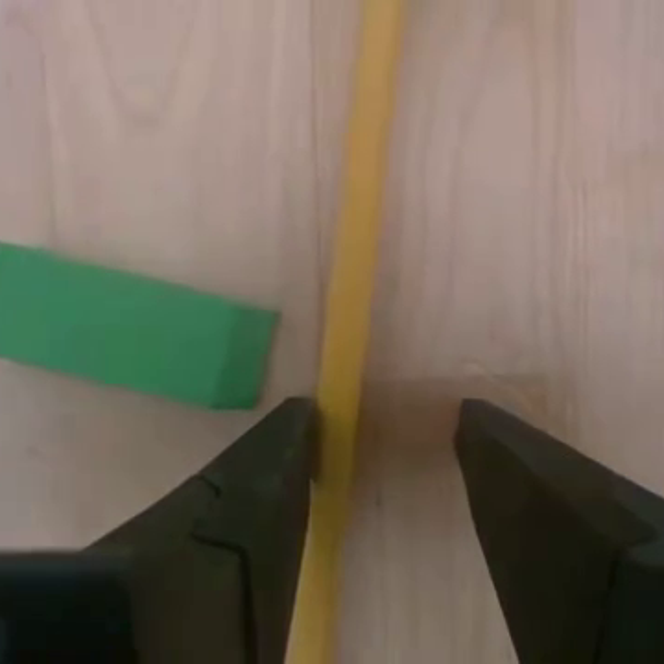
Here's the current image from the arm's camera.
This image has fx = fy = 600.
If you use the small green block near 120,329 as a reference, is the yellow pencil near 369,185 on the left or the right in the photo?
right

Does the yellow pencil near 369,185 need to move down or up in the image so that it reaches the small green block near 120,329?
down

